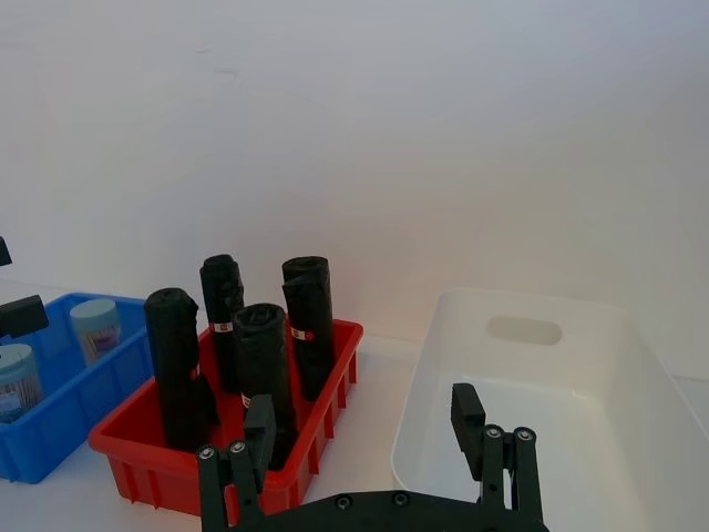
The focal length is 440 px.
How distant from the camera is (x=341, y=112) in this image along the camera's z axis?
1.728ft

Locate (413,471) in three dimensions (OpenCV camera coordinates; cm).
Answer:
(5.3, 17.7, 37.5)

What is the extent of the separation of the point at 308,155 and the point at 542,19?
0.972 ft

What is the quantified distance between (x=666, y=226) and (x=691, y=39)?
183 mm

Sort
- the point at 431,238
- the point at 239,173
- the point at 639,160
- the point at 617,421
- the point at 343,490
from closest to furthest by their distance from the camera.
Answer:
the point at 343,490
the point at 617,421
the point at 639,160
the point at 431,238
the point at 239,173

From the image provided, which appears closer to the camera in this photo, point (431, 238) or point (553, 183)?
point (553, 183)

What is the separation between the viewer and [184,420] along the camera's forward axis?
0.399 meters

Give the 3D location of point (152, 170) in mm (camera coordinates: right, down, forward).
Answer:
(-290, -140, 628)

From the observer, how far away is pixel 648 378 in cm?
37.3

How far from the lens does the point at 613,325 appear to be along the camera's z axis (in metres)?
0.448

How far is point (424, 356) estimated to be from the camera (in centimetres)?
39.3

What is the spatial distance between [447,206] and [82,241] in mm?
591

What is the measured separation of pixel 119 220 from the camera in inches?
26.69

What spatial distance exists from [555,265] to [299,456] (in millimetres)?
372

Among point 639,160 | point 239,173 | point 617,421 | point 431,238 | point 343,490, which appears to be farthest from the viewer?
point 239,173

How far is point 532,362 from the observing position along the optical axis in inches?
19.46

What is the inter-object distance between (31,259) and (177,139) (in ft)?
1.317

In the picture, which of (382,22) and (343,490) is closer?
(343,490)

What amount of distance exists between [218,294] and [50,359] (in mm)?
292

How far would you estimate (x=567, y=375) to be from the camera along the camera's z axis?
0.483 m

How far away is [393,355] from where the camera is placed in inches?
23.01

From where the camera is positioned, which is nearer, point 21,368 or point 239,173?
point 21,368

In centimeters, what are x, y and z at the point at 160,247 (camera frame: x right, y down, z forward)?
(-30.0, -2.9, 67.6)
